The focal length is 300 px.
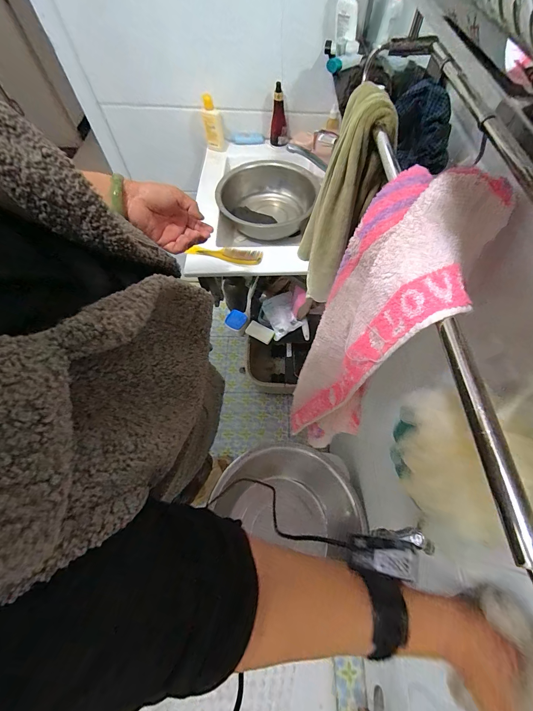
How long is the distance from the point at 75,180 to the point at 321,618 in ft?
1.345

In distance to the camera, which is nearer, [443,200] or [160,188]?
[443,200]

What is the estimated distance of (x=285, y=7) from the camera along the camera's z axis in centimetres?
67.3

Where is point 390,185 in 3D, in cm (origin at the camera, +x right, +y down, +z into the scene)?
(10.7, -14.6, 23.6)

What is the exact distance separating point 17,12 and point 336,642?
2.717m

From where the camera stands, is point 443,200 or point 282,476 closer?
point 443,200

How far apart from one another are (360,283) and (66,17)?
3.482 ft

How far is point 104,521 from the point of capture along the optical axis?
174 mm

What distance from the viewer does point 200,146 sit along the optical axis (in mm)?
941

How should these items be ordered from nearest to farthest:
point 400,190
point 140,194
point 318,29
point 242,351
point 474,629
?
point 400,190, point 474,629, point 140,194, point 318,29, point 242,351

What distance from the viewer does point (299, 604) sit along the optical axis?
0.985 ft

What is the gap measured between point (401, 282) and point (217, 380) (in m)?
0.413

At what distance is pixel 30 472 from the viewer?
0.423ft

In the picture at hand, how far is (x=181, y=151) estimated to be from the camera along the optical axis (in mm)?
979

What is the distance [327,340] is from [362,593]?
26.9cm

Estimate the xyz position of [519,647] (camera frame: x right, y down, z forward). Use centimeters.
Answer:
(22.5, 25.3, 26.9)

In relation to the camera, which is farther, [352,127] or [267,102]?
[267,102]

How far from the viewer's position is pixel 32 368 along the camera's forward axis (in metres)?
0.142

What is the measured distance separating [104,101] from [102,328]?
1.123 meters

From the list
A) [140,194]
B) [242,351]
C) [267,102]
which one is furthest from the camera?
[242,351]

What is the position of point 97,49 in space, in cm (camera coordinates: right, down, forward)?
(-44.4, -82.2, 77.1)

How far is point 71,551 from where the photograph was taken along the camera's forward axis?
15.8 cm

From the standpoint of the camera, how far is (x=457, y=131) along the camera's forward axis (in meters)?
0.364
